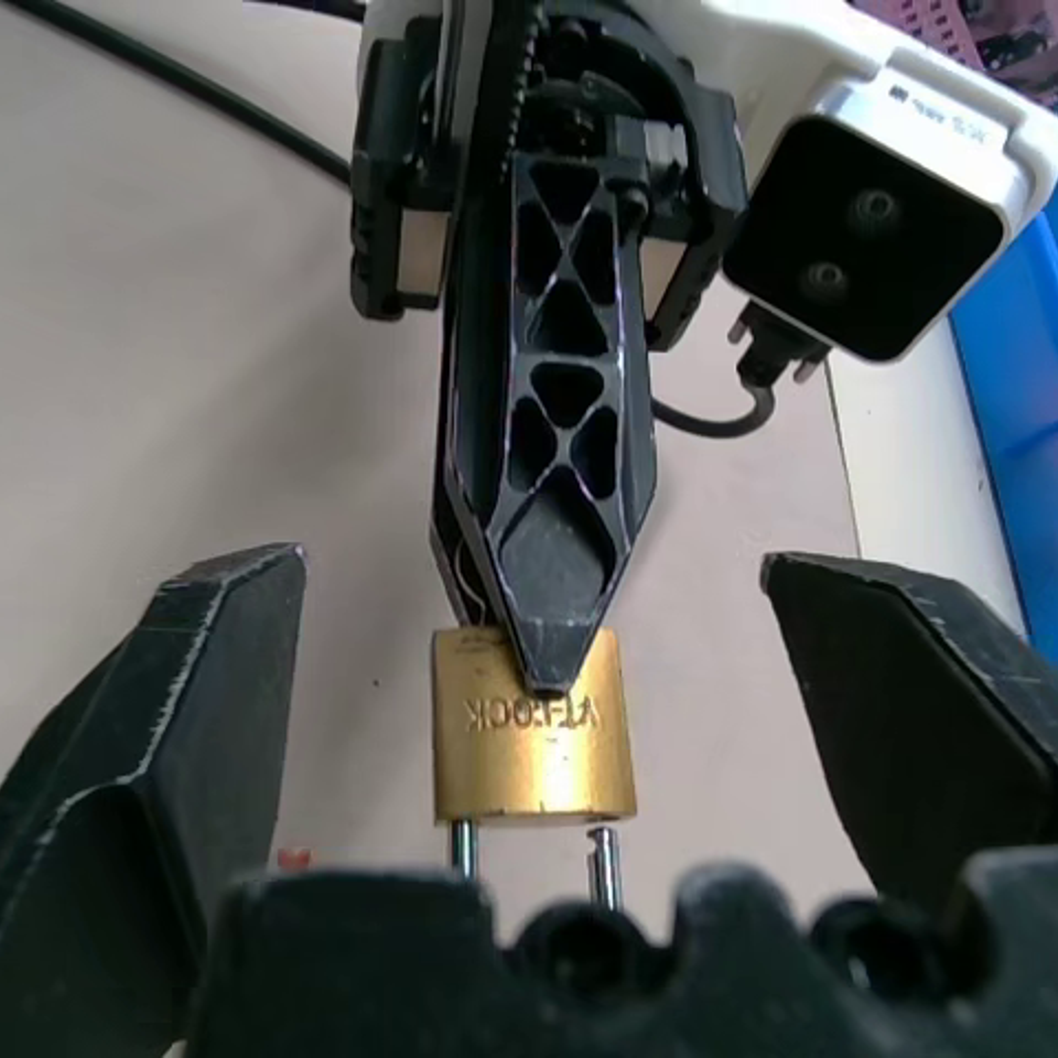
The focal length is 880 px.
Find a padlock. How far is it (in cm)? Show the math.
Pixel: (534, 724)
Endpoints: (432, 727), (628, 721)
Apparent size = √((628 − 432)² + (727 − 721)²) = 196 px
Physical size ≈ 2.7 cm
Depth = focal length × physical size / apparent size = 880 × 2.7 / 196 = 12.1 cm
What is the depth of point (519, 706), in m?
0.114
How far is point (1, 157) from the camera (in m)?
0.206
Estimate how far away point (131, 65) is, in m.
0.239
